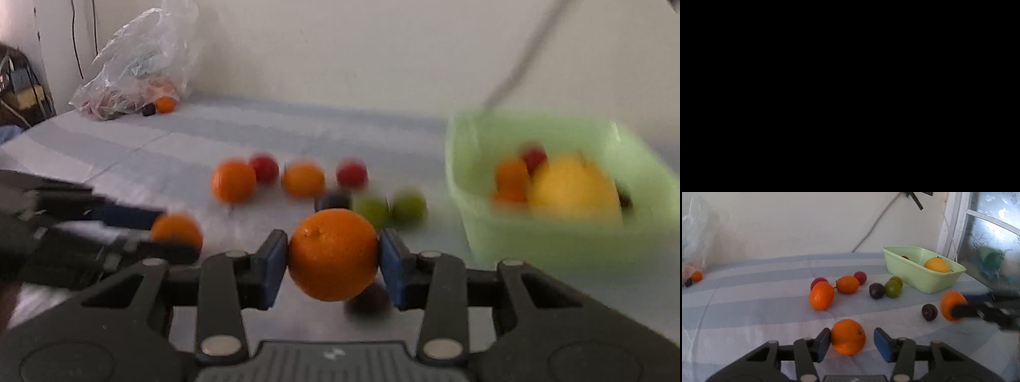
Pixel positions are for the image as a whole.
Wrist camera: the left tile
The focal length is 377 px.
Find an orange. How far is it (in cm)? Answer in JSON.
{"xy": [333, 254], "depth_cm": 12.2}
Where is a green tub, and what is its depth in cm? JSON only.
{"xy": [566, 238], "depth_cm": 16.8}
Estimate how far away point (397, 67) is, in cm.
49.2
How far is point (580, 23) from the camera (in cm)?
35.6
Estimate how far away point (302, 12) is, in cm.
51.9
